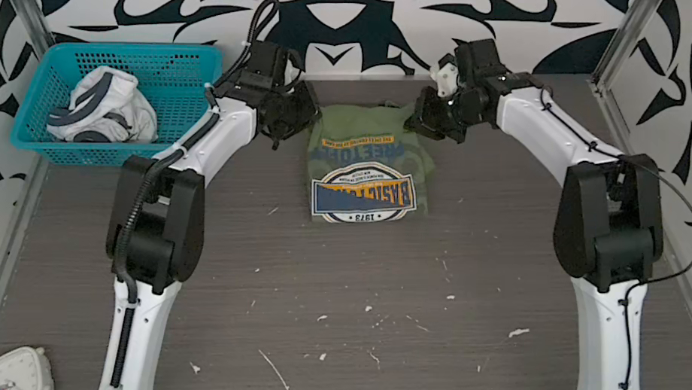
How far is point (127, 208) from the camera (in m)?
0.62
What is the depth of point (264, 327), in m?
0.89
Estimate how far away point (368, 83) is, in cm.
126.8
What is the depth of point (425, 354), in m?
0.87
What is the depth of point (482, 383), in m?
0.84
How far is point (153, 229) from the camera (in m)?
0.62
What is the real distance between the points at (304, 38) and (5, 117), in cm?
59.2
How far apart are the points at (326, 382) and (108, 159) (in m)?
0.55
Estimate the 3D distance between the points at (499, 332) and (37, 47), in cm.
102.1
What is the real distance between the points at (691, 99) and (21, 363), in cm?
116.7
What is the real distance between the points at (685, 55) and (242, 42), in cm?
83.6
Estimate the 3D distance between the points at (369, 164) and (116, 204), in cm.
50.9
